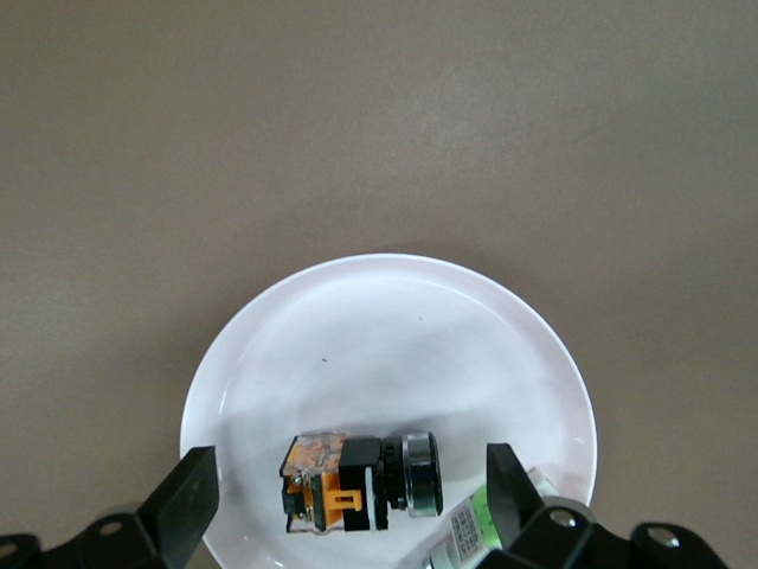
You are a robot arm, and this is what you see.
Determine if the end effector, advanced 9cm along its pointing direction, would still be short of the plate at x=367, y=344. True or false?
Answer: False
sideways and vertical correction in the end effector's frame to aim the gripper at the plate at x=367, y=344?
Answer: Right 0.5cm; up 2.7cm
